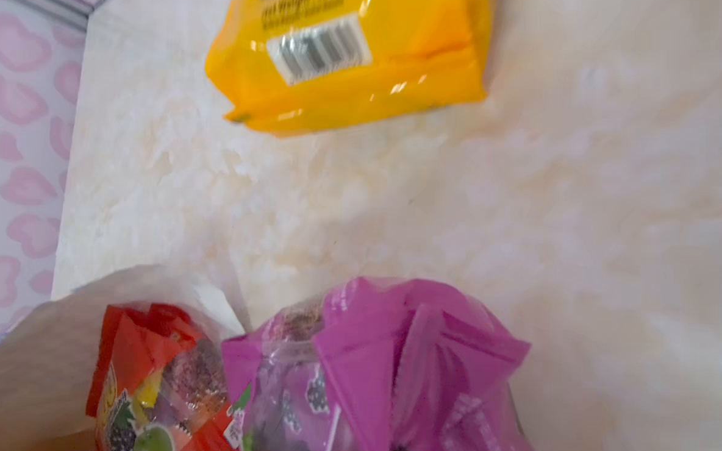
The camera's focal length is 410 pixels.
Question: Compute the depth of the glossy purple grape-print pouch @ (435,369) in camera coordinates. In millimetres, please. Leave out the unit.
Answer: 98

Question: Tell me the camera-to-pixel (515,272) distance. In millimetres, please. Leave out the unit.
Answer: 185

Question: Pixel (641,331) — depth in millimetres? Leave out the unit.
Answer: 151

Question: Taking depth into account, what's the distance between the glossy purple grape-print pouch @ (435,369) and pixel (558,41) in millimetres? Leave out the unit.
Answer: 161

